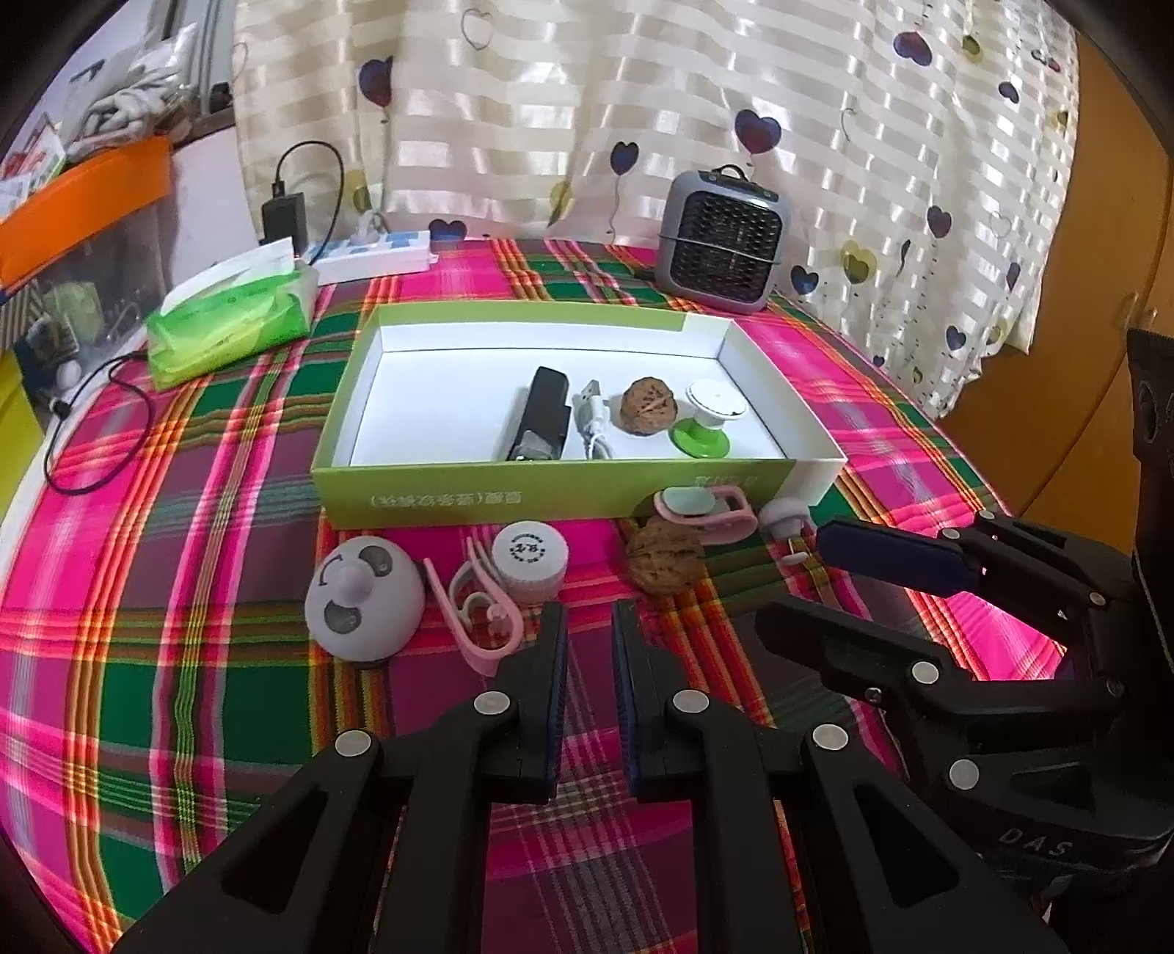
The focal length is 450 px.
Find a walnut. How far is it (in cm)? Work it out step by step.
Position in the image: (650, 405)
Edges: (648, 377), (648, 435)
Span in the image = 435 - 377 = 58 px
True span ≈ 3.0 cm
Depth = focal length × true span / span in the image = 450 × 3.0 / 58 = 23.3 cm
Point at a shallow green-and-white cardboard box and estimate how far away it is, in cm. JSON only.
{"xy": [425, 412], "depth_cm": 22.6}
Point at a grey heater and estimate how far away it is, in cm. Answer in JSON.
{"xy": [723, 230], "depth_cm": 34.4}
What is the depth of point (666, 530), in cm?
16.7
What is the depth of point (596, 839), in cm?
10.8
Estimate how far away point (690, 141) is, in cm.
41.5
